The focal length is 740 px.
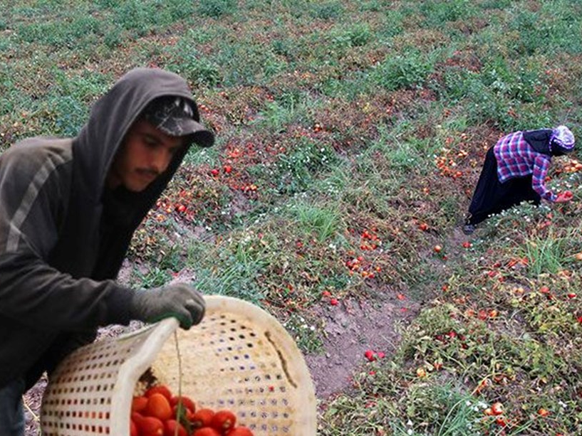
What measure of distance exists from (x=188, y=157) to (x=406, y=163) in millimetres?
2056

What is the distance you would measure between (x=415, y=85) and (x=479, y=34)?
4.04m

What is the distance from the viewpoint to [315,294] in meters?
4.85

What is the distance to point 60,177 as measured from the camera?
5.96 ft

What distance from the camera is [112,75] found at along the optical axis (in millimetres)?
9908

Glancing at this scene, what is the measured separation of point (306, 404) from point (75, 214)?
35.3 inches

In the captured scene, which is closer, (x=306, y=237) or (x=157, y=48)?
(x=306, y=237)

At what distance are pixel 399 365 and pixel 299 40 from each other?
8660mm

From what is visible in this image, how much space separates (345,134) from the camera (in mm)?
7900

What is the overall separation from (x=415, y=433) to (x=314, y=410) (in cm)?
147

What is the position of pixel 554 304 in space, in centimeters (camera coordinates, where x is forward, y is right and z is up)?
(457, 163, -54)

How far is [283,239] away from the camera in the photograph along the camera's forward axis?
17.4 ft

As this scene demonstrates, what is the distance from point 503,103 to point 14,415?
24.6 ft

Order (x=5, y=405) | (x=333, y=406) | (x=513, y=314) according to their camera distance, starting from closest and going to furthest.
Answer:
1. (x=5, y=405)
2. (x=333, y=406)
3. (x=513, y=314)

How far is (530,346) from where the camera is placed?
4.11 meters

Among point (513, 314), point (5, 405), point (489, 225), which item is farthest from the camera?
point (489, 225)

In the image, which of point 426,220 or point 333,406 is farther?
point 426,220

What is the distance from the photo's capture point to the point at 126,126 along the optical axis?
179cm

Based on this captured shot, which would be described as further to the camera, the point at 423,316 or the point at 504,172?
the point at 504,172

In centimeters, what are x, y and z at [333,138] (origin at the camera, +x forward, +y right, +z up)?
(772, 44, 83)

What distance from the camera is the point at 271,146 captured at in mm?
7341

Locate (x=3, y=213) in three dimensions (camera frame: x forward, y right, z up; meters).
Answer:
(1.73, -0.67, 0.01)

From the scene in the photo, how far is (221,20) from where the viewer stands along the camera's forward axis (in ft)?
48.5
